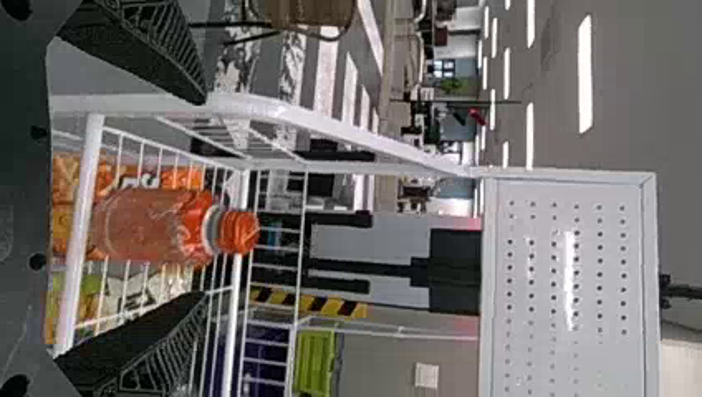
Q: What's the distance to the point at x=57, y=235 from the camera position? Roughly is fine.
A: 0.5 m
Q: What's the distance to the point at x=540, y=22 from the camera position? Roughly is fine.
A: 5.6 m
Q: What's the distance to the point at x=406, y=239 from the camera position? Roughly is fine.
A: 2.0 m
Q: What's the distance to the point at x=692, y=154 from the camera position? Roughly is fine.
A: 2.2 m
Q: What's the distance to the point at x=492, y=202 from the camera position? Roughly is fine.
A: 0.5 m
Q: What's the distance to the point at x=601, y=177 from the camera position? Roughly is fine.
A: 0.4 m
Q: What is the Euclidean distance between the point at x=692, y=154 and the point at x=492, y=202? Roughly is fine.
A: 2.6 m
